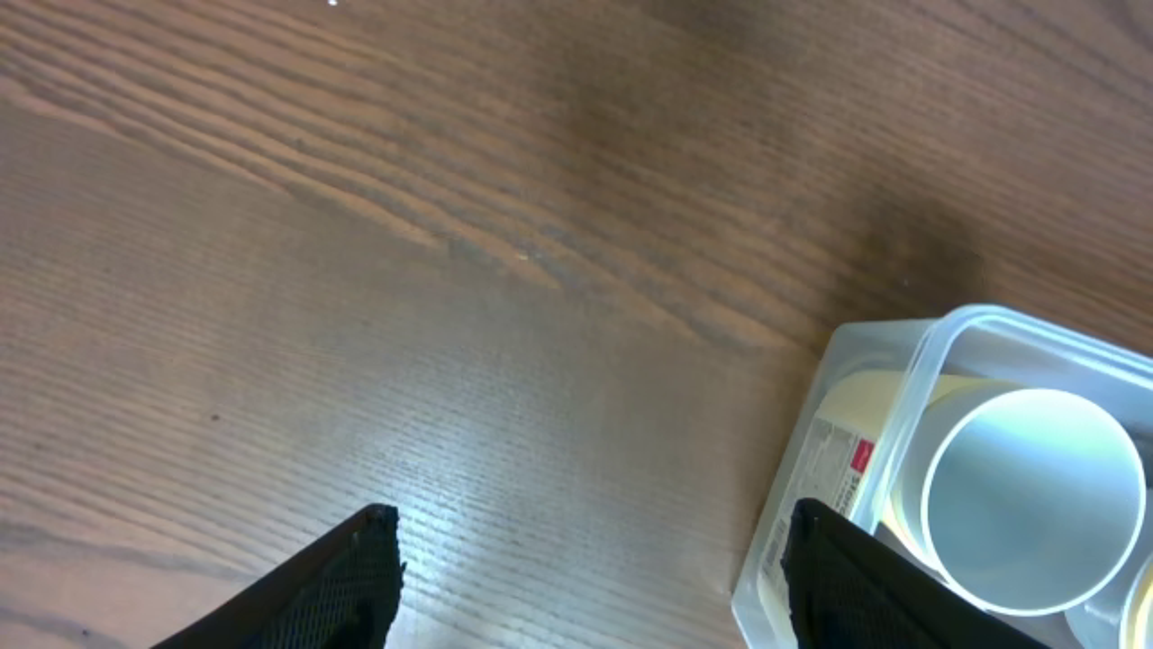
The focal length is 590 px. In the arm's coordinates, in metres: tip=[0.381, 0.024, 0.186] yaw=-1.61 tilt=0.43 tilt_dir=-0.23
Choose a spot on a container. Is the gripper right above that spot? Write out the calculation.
Container: at (919, 357)
Spot straight below the gripper: (543, 381)
Gap right in the picture ≈ 0.129 m
Gap up in the picture ≈ 0.020 m
Picture right, in the arm's axes = (cos(yaw), sin(yaw)) = (cos(-1.61), sin(-1.61)) = (-0.039, -0.999)
Picture up, in the arm's axes = (-sin(yaw), cos(yaw)) = (0.999, -0.039)
Move = gap right * picture right + gap up * picture up = 0.129 * (-0.039, -0.999) + 0.020 * (0.999, -0.039) = (0.015, -0.130) m
Goal = tip + move = (0.381, 0.024) + (0.015, -0.130) = (0.396, -0.106) m
Distance to move = sqrt(0.015^2 + (-0.130)^2) = 0.131 m
Lined up (within 0.02 m)? 0.131 >= 0.02, so no
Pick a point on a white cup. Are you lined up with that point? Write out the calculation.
White cup: at (1018, 493)
Spot straight below the gripper: (543, 381)
Gap right in the picture ≈ 0.187 m
Gap up in the picture ≈ -0.035 m
Picture right, in the arm's axes = (cos(yaw), sin(yaw)) = (cos(-1.61), sin(-1.61)) = (-0.039, -0.999)
Picture up, in the arm's axes = (-sin(yaw), cos(yaw)) = (0.999, -0.039)
Move = gap right * picture right + gap up * picture up = 0.187 * (-0.039, -0.999) + (-0.035) * (0.999, -0.039) = (-0.042, -0.185) m
Goal = tip + move = (0.381, 0.024) + (-0.042, -0.185) = (0.339, -0.161) m
Distance to move = sqrt((-0.042)^2 + (-0.185)^2) = 0.190 m
Lined up (within 0.02 m)? 0.190 >= 0.02, so no
